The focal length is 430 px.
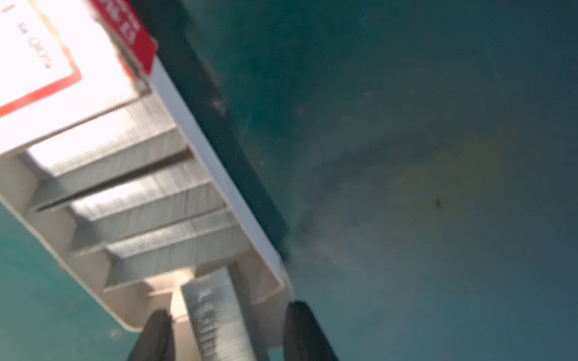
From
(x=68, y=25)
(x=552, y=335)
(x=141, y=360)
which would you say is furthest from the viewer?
(x=552, y=335)

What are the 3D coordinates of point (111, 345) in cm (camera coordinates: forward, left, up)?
(12.6, 5.1, -4.2)

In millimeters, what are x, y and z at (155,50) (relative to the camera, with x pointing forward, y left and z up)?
(64, 21, 19)

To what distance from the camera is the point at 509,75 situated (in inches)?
3.18

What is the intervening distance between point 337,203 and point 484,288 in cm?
4.7

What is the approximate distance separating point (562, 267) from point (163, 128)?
0.098 metres

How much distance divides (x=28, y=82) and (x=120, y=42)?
0.048 ft

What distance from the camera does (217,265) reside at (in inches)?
3.75

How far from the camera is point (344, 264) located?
4.36 inches

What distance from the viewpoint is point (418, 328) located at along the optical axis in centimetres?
13.0

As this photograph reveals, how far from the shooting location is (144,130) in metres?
0.075

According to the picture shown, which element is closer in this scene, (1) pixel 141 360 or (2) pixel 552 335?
(1) pixel 141 360

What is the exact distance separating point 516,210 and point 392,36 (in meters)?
0.051

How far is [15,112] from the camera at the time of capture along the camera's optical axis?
0.059m

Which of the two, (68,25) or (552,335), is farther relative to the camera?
(552,335)

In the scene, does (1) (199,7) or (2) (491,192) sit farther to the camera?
(2) (491,192)

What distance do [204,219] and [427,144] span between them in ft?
0.152

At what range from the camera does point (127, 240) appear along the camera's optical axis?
92mm

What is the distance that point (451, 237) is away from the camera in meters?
0.108

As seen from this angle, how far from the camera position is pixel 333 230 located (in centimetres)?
10.3

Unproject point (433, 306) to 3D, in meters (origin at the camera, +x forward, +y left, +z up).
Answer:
(0.124, -0.035, -0.028)

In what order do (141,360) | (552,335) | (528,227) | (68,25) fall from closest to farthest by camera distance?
(68,25), (141,360), (528,227), (552,335)
